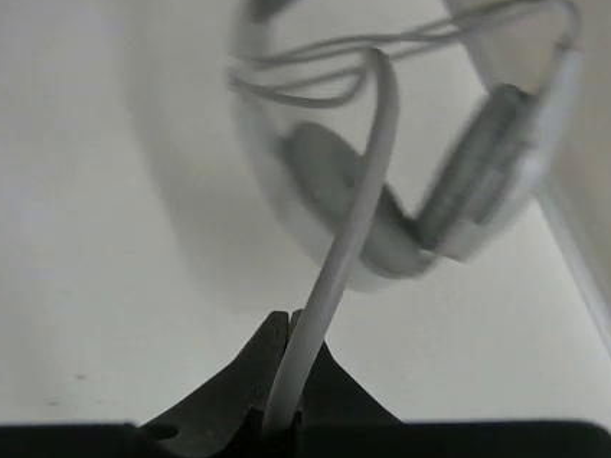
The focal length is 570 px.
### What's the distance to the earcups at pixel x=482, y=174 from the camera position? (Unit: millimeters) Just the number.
327

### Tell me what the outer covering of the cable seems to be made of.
It seems to be covered in smooth plastic or rubber.

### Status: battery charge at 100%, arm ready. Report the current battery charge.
100%

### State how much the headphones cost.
I can't tell the price of the headphones from this photo.

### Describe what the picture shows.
A dark gripper at the bottom edge is holding a pale cable, with a blurry pair of light-coloured headphones hanging above a white surface.

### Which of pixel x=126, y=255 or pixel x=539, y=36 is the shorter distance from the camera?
pixel x=126, y=255

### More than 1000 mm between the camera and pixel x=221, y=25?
no

